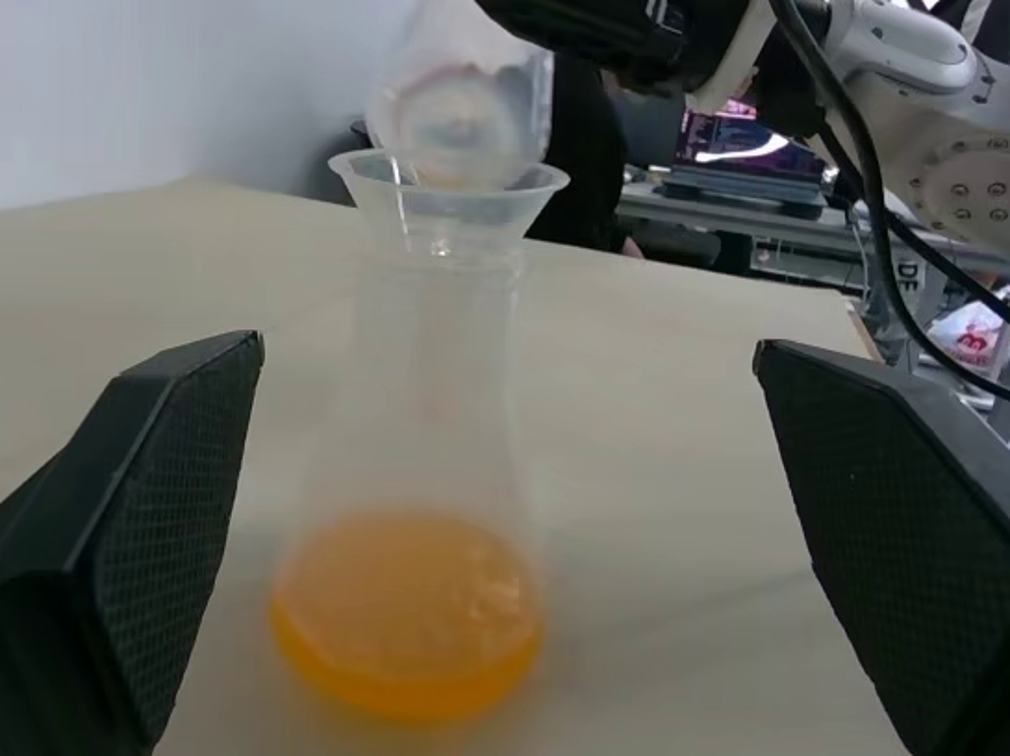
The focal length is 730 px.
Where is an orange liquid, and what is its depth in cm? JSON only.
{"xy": [449, 645], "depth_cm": 22.6}
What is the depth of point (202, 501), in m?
0.08
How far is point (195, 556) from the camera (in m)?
0.07
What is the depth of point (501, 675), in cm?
22.6
